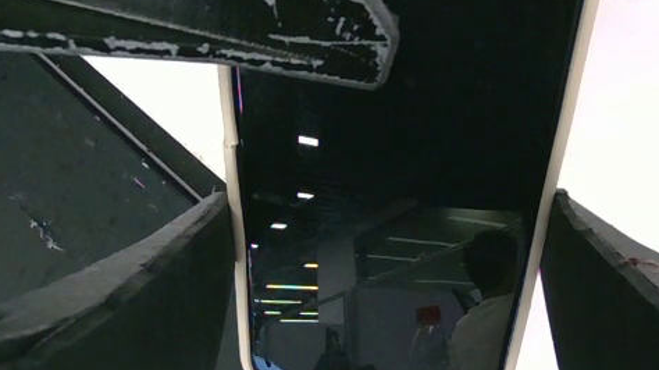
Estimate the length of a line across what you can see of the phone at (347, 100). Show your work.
Real size ≈ 7.2 cm
Endpoints: (221, 84), (567, 128)
Size in pixels = √((567 - 221)² + (128 - 84)²) = 349 px
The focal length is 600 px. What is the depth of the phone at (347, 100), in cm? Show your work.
Distance from the camera = focal length · real size / size in pixels = 600 · 7.2 / 349 = 12.4 cm
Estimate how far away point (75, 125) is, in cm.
31.1
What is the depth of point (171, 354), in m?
0.10
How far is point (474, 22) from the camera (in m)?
0.11
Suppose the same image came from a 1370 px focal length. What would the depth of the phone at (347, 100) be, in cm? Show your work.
Distance from the camera = focal length · real size / size in pixels = 1370 · 7.2 / 349 = 28.3 cm
